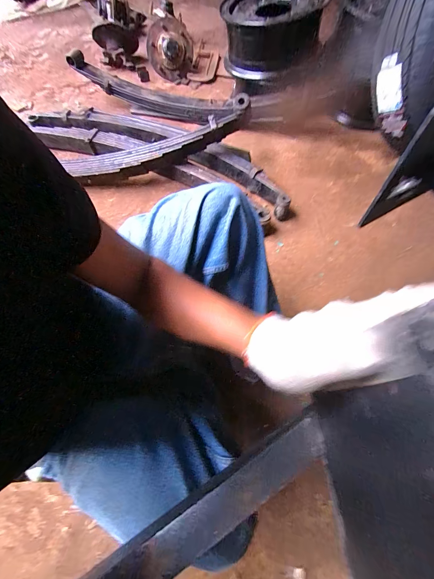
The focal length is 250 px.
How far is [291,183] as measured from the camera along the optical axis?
41.24 inches

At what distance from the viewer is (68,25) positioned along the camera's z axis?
1.680 metres

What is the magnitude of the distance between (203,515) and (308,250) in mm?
827

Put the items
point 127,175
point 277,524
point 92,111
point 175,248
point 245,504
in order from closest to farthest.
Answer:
point 245,504 < point 175,248 < point 277,524 < point 127,175 < point 92,111

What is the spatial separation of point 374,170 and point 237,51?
73.5 cm

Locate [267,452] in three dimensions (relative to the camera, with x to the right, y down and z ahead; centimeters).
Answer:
(5.8, 18.7, 28.8)

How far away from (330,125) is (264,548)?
148.1 centimetres

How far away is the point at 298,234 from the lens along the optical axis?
0.942m

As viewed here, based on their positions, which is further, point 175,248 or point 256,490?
point 175,248

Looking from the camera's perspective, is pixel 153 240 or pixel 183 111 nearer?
pixel 153 240

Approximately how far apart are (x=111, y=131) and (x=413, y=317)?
1.340 m

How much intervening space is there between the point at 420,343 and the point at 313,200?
973 mm

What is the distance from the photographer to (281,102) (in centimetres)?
108.5

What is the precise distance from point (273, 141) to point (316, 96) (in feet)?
1.040

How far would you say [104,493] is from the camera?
383 mm

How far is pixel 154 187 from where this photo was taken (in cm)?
108.1

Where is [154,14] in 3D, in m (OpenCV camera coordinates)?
(-0.340, -1.502, 1.406)

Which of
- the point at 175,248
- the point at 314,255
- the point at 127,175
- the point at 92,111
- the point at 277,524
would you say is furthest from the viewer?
the point at 92,111

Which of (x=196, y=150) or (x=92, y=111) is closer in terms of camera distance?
(x=196, y=150)

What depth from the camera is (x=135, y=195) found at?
1070 millimetres

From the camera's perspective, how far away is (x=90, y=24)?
5.218ft

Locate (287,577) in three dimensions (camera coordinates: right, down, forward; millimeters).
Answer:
(156, 637, 550)

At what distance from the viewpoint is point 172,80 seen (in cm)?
137.6
